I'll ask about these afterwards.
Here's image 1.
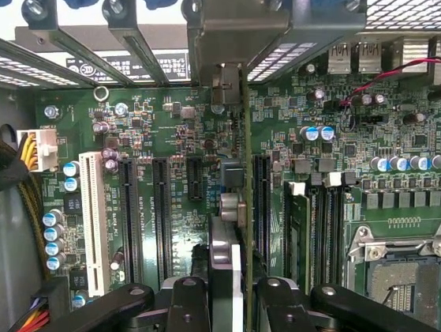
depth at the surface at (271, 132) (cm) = 19.3
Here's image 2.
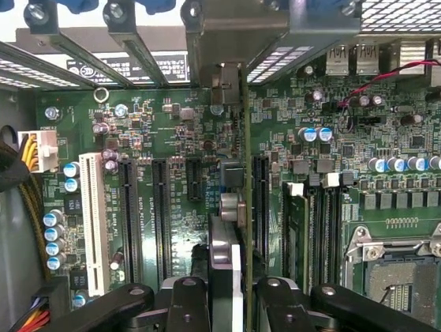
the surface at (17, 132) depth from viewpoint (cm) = 15.9
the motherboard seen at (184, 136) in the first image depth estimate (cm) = 18.9
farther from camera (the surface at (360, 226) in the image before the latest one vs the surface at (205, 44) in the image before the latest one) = surface at (360, 226) in the image before the latest one
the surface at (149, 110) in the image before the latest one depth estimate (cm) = 18.6
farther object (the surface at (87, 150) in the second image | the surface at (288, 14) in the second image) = surface at (87, 150) in the second image
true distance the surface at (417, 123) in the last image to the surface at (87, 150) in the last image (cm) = 20.1
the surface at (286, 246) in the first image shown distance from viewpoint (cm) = 20.0
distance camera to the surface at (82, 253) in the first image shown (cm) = 19.2
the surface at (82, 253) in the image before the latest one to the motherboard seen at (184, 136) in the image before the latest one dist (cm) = 9.8
